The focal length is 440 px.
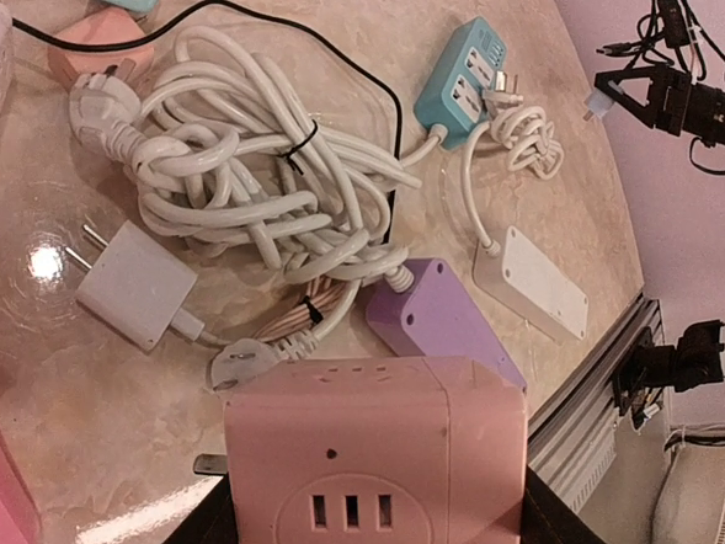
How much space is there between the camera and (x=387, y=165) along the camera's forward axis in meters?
0.247

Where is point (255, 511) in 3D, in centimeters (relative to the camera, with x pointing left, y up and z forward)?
(2.1, -4.6, 7.4)

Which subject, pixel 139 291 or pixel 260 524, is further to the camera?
pixel 139 291

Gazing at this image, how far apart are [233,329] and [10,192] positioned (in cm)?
13.5

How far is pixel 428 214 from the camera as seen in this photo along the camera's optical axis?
0.323 m

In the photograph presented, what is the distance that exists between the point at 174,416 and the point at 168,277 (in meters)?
0.071

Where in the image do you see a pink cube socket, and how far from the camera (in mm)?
[371,468], 74 mm

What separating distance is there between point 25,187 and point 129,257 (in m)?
0.070

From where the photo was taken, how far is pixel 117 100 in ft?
0.493

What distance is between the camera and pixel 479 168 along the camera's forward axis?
374 millimetres

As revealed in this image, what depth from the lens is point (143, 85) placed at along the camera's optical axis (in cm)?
20.1

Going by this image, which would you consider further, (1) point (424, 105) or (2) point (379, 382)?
(1) point (424, 105)

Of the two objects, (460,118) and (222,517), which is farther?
(460,118)

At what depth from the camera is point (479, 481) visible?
7.3cm

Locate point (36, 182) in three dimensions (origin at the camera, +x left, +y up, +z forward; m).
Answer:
(0.155, 0.042, 0.164)

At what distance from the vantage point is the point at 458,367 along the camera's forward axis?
0.320 feet

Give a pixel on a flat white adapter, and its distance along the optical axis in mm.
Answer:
(134, 284), 167 mm

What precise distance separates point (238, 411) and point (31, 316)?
150 mm

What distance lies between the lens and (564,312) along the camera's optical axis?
14.82 inches
